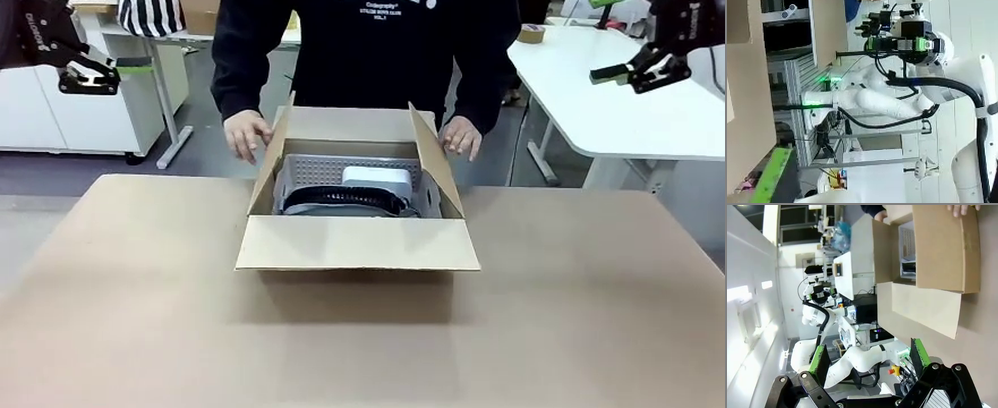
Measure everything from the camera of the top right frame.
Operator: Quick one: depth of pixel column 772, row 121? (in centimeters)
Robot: about 107.8 centimeters
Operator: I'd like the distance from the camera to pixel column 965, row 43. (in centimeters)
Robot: about 330.1 centimeters
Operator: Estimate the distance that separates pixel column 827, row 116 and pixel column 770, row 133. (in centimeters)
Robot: about 101.9 centimeters
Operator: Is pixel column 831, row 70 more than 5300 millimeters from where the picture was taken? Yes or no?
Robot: no
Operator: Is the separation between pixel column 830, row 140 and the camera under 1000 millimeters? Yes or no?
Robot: no
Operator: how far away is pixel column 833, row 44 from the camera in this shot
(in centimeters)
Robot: about 215.7 centimeters
